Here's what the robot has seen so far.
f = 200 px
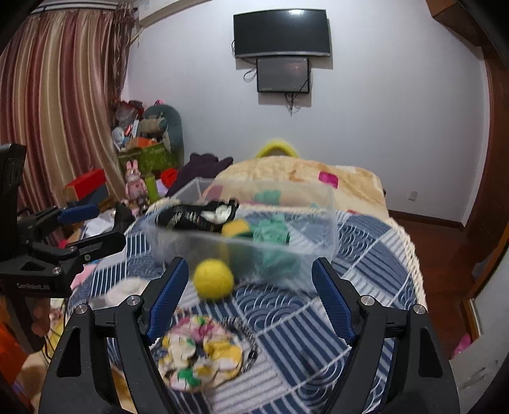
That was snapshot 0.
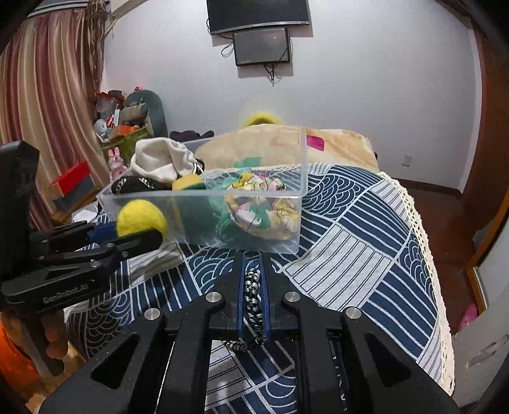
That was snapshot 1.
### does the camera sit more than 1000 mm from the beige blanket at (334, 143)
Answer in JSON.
{"result": false}

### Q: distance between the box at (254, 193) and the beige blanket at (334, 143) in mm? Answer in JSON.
{"result_mm": 667}

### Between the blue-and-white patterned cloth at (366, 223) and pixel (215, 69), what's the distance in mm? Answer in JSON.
{"result_mm": 1594}

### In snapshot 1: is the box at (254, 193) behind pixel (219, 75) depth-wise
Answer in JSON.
{"result": false}

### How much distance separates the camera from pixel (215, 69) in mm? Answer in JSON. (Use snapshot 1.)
{"result_mm": 1242}

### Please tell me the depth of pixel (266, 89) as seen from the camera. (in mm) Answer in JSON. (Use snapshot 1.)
{"result_mm": 1276}

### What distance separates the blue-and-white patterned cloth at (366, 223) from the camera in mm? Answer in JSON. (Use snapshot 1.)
{"result_mm": 174}

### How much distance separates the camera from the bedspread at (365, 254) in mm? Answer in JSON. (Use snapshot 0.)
{"result_mm": 228}

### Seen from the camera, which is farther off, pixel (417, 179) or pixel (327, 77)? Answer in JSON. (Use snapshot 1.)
{"result": "pixel (417, 179)"}

